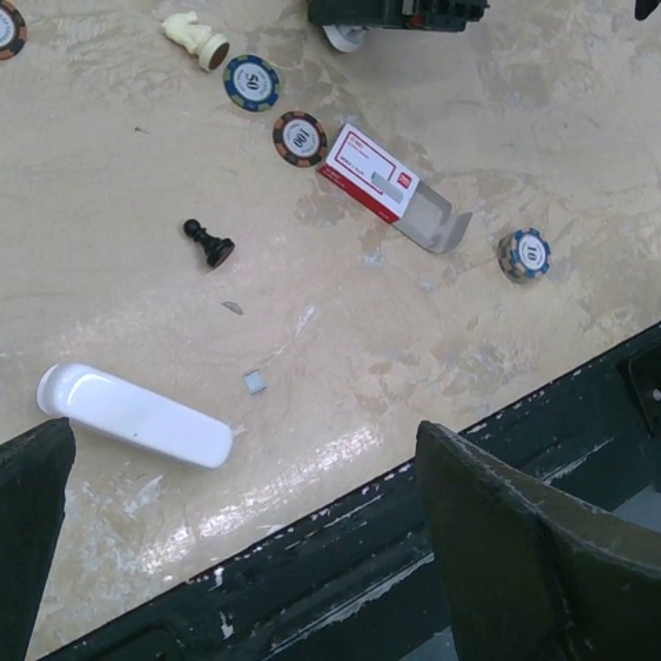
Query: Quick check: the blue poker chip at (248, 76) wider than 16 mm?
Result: Yes.
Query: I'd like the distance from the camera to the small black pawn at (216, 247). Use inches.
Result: Maybe 14.2 in.
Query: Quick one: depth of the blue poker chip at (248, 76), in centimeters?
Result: Roughly 39.7 cm.
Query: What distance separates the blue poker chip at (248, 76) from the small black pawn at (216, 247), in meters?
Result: Close to 0.128 m.
